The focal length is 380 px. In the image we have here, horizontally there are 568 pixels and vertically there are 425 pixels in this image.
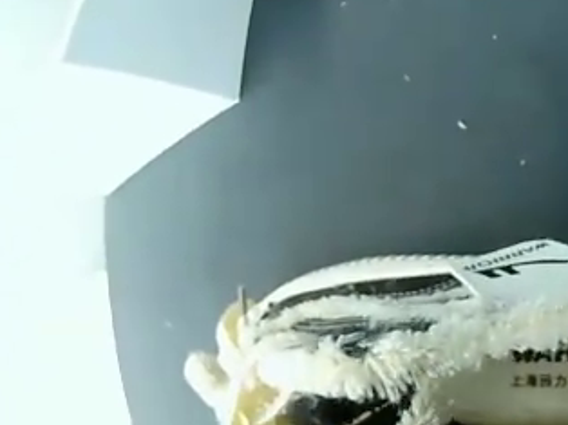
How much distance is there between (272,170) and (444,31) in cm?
13.2

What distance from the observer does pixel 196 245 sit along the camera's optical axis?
318 mm

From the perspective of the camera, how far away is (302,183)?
224 mm

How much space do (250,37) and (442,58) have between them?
178mm

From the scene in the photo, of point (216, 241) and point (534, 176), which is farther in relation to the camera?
point (216, 241)

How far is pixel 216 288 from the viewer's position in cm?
29.0

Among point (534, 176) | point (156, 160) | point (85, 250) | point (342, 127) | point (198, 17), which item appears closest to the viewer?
point (534, 176)

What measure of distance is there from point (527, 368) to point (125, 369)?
539 millimetres

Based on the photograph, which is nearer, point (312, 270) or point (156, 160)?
point (312, 270)

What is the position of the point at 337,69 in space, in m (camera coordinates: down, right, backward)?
(-0.084, 0.026, -0.213)

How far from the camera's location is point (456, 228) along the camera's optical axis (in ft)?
0.493

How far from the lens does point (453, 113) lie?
157 millimetres

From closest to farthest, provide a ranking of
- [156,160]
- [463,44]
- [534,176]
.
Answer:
[534,176] → [463,44] → [156,160]

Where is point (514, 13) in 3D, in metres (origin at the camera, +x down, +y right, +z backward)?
(-0.097, 0.095, -0.136)

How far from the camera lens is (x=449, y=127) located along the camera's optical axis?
157 millimetres

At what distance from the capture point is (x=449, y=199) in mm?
154

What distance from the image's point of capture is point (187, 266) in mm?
328

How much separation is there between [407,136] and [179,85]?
0.535ft

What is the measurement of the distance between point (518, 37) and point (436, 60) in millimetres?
41

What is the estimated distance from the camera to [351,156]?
0.198m

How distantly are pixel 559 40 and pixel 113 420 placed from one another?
1.546 m

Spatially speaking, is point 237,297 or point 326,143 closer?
point 326,143

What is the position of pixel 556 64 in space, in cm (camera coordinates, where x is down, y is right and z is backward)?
(-6.8, 10.5, -12.1)
